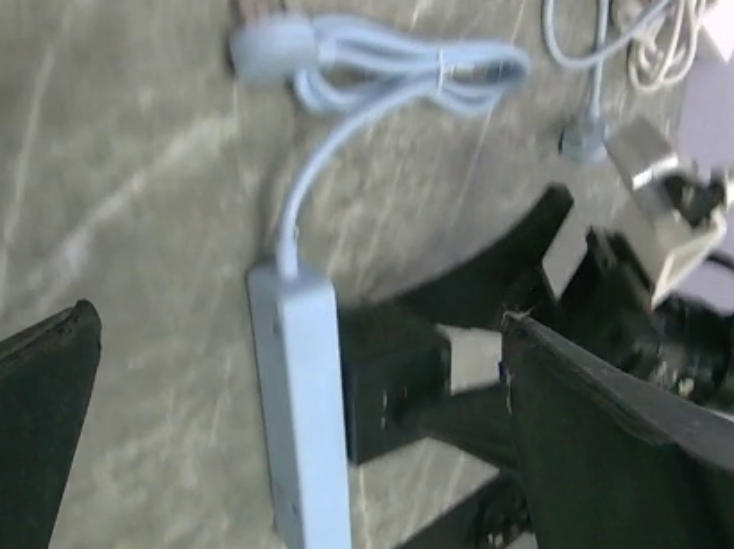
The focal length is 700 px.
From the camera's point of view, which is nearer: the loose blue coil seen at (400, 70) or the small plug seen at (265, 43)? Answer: the small plug
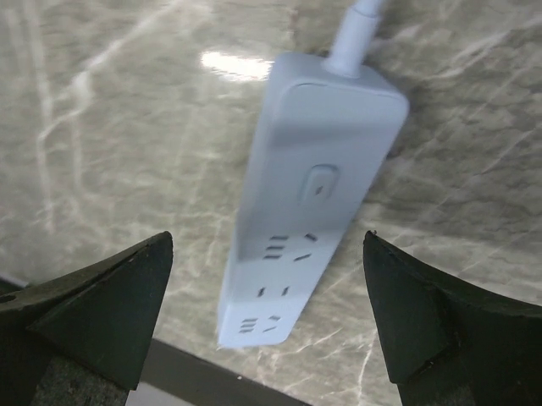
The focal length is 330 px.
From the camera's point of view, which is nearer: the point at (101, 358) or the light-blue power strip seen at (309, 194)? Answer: the point at (101, 358)
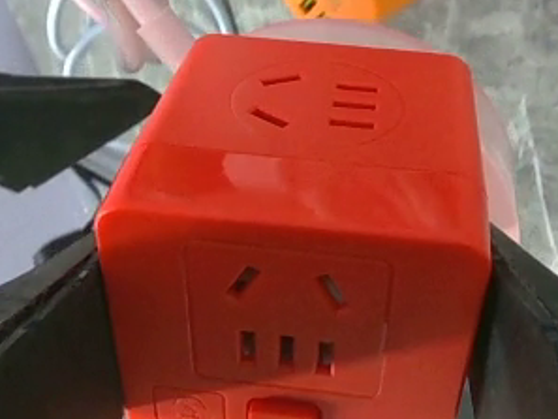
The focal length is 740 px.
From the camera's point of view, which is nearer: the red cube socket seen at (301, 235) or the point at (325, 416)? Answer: the red cube socket seen at (301, 235)
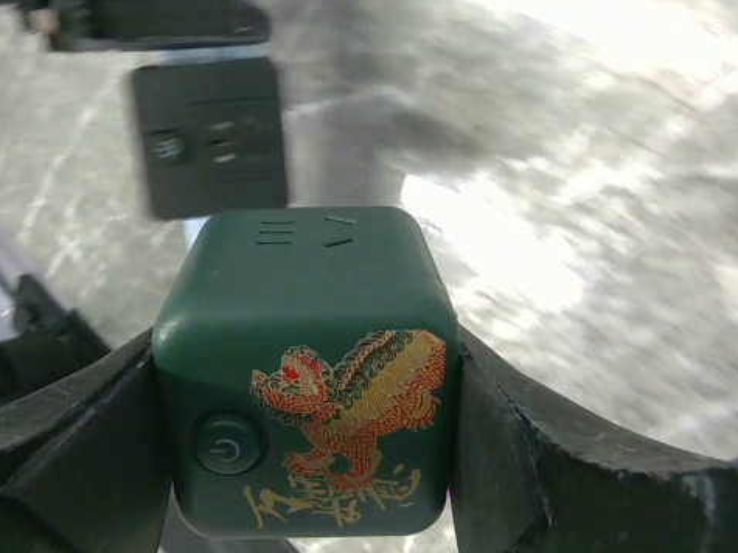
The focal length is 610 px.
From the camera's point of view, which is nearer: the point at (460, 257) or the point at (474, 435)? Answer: the point at (474, 435)
